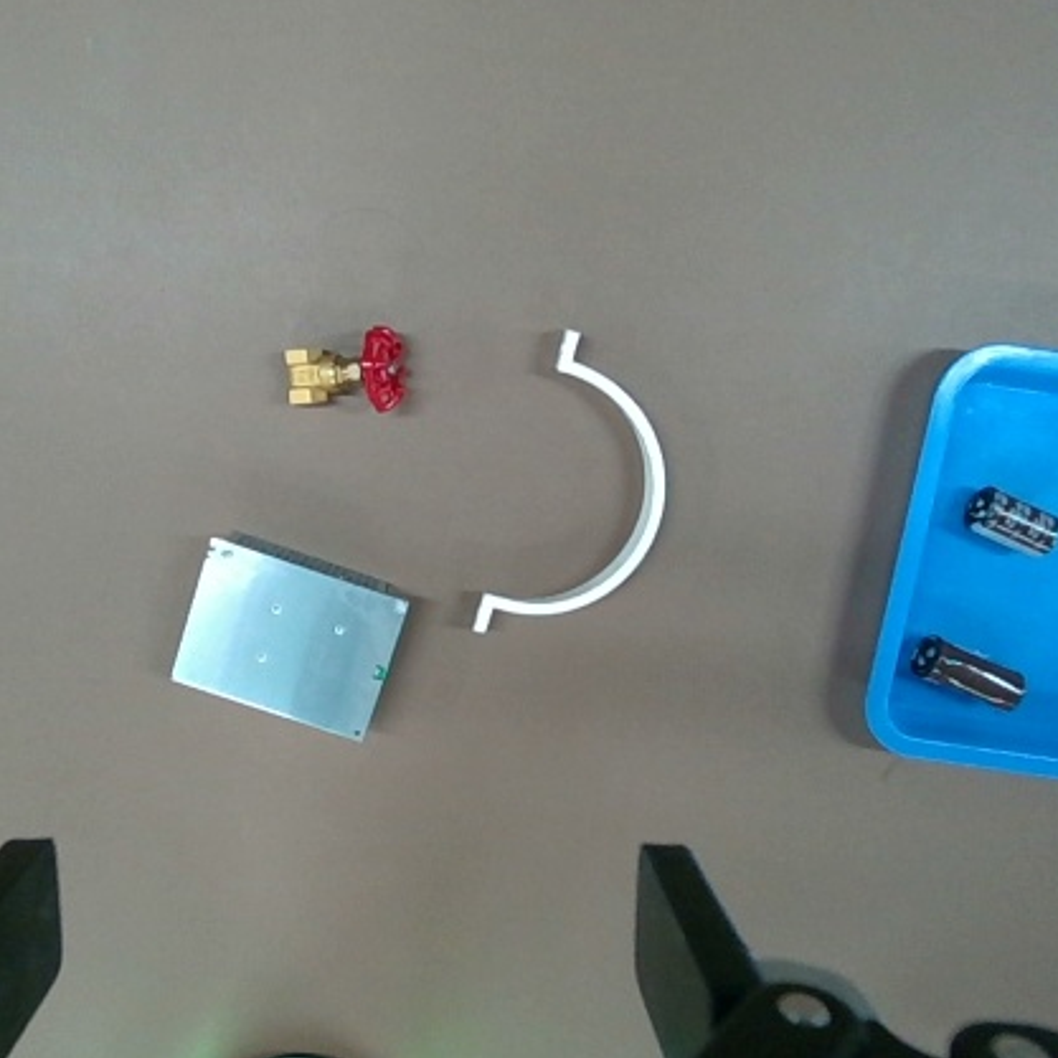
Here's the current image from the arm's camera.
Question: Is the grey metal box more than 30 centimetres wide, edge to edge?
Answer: No

